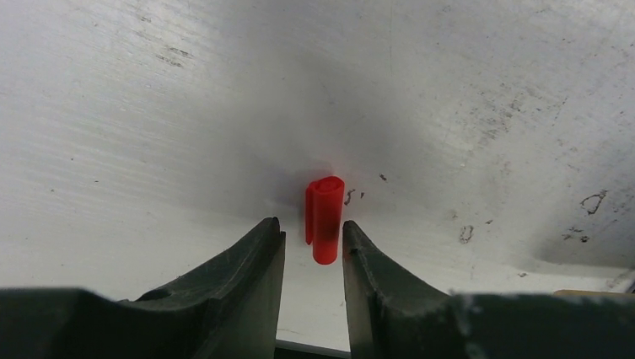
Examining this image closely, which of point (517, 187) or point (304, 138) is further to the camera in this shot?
point (517, 187)

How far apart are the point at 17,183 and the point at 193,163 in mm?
66

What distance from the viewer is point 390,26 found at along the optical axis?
0.373 feet

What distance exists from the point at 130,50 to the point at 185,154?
0.127 ft

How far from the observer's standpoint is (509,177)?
15.2 cm

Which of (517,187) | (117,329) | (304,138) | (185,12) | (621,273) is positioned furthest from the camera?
(621,273)

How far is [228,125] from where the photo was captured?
0.129 metres

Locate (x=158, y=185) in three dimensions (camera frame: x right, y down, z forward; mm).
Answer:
(-62, 2, 141)

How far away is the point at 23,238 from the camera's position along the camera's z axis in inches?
5.99

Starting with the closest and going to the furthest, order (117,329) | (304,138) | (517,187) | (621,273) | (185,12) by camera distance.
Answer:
(117,329)
(185,12)
(304,138)
(517,187)
(621,273)

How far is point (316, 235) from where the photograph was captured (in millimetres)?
151

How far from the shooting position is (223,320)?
6.5 cm

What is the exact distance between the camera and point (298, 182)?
14.6 centimetres

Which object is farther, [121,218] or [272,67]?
[121,218]

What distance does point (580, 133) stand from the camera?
14.1 cm

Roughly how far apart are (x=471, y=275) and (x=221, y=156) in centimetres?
14.0

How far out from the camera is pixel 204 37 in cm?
11.2

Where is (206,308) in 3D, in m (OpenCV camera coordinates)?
(-0.018, 0.021, 0.060)

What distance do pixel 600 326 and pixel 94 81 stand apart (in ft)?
0.446

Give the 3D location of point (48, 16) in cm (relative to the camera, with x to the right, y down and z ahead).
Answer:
(-7.7, -4.7, 10.5)

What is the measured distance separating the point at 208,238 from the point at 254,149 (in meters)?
0.050

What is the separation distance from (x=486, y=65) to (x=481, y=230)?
8.0 centimetres

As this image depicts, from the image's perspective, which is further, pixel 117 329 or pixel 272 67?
pixel 272 67
